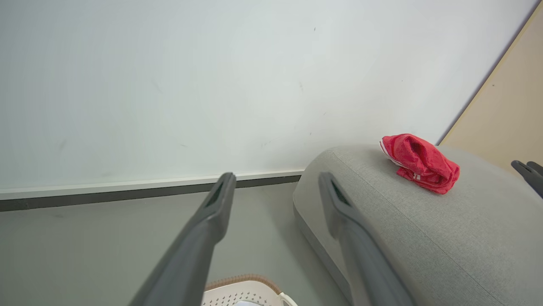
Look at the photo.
Question: Determine the physical width of the red garment near (x=419, y=163). Give it in inches. Round it. Write numbers in words.
Answer: four inches

